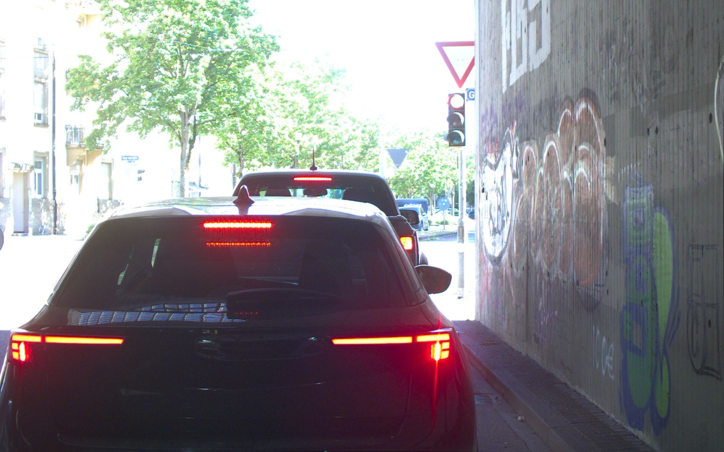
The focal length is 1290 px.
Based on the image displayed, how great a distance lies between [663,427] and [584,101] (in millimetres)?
3098

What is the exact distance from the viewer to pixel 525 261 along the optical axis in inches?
501

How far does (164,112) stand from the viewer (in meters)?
58.5

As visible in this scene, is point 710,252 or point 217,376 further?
point 710,252

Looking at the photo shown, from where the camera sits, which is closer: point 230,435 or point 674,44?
point 230,435

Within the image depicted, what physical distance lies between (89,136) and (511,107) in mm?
50168

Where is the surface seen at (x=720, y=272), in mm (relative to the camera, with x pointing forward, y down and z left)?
(6273, 244, -1750)

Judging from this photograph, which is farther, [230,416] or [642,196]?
[642,196]

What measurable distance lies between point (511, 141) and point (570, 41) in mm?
3528

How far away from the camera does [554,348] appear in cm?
1111

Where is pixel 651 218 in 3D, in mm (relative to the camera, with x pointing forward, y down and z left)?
(7701, -18, -1737)

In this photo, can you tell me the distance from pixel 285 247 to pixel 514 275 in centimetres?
887

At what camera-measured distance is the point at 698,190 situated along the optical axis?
668 cm

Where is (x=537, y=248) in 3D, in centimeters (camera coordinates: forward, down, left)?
(1199, 25, -165)

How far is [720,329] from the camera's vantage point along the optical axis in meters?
6.31

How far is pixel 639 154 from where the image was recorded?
7.97 metres

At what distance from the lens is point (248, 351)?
14.0 feet

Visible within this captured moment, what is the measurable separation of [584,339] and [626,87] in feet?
7.50

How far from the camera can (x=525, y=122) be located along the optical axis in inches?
499

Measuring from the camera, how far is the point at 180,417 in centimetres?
431

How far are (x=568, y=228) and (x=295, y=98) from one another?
2225 inches

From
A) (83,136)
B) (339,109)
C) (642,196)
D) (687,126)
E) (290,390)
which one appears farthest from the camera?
(339,109)

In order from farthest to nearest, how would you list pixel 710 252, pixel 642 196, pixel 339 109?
pixel 339 109
pixel 642 196
pixel 710 252
